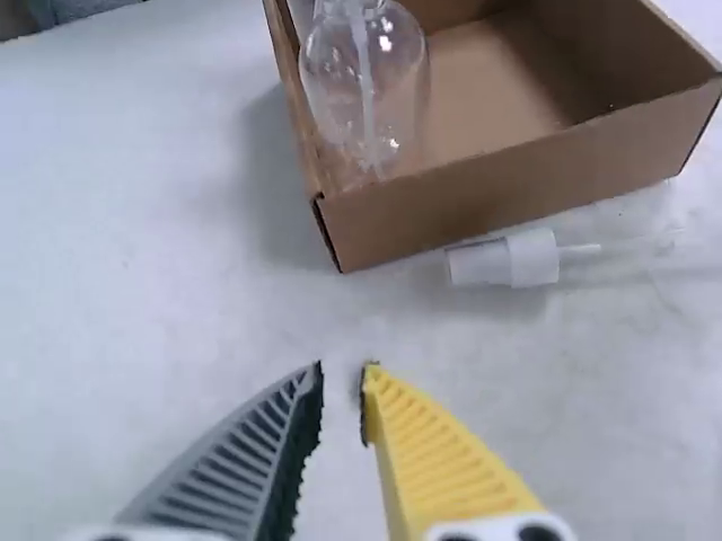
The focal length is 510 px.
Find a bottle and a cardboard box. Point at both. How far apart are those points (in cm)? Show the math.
Bottle: pixel (364, 55), depth ≈ 16.2 cm
Cardboard box: pixel (570, 104), depth ≈ 25.5 cm
Difference across the image ≈ 10.4 cm
Depth difference = 25.5 - 16.2 = 9.3 cm
Distance = sqrt(difference across the image^2 + depth difference^2) = sqrt(10.4^2 + 9.3^2) = 14.0 cm
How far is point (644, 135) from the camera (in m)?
0.193
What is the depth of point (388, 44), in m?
0.163
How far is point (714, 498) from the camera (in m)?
0.155
